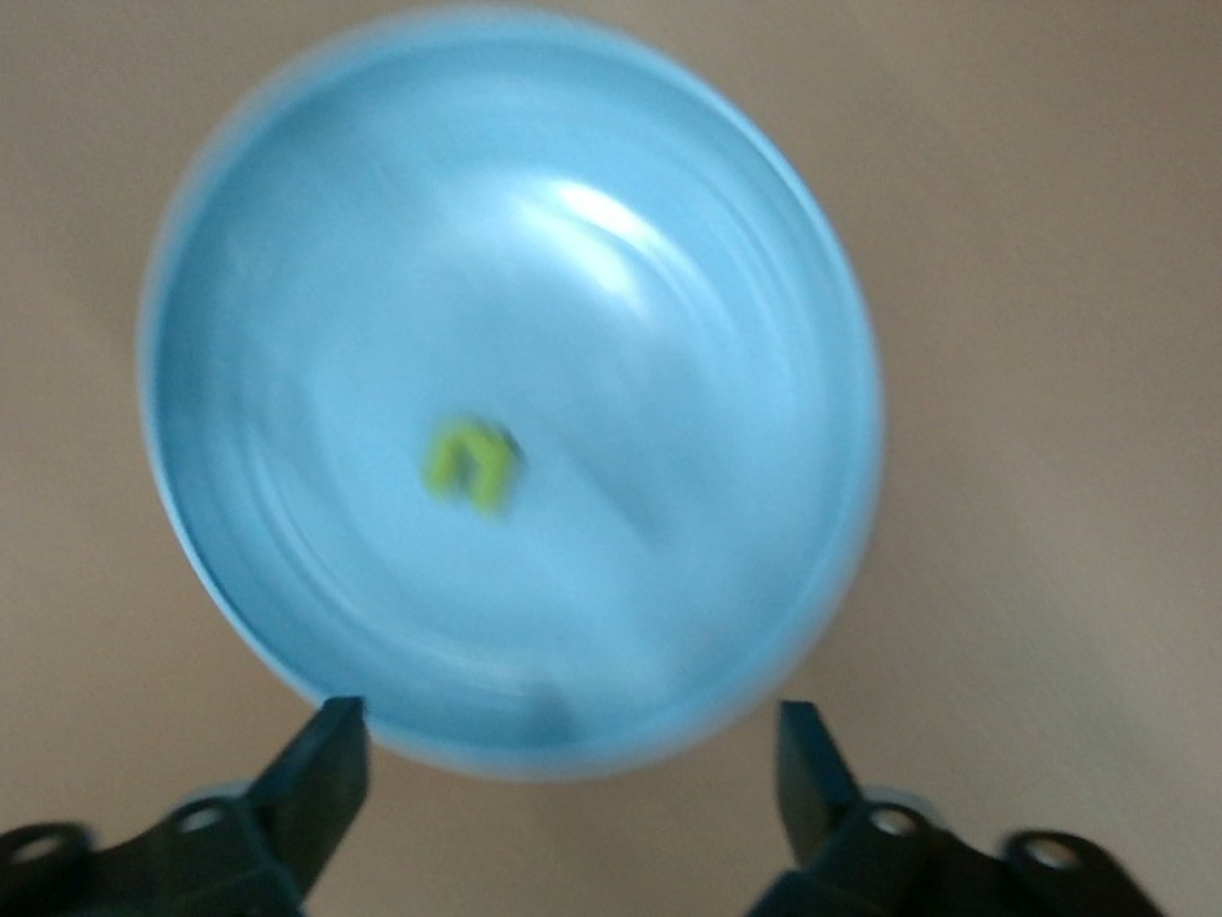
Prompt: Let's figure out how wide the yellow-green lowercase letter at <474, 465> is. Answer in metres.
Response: I'd say 0.025 m.

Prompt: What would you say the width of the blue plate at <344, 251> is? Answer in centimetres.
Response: It's about 19.8 cm across.

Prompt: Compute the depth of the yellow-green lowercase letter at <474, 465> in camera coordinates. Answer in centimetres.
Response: Its depth is about 21.7 cm.

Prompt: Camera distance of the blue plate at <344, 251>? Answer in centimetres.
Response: Its depth is about 21.0 cm.

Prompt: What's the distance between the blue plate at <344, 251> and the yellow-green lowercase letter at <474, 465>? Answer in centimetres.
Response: Estimated: 7.1 cm.

